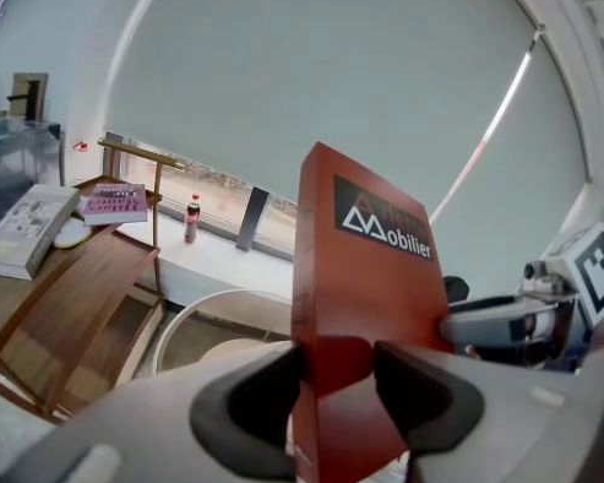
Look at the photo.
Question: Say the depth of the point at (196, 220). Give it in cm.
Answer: 81.5cm

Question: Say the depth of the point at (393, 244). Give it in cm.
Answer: 14.4cm

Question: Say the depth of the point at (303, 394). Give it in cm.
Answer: 9.8cm

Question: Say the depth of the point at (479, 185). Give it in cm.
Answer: 71.7cm

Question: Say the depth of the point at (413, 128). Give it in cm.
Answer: 62.8cm

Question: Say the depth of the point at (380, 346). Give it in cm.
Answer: 9.4cm

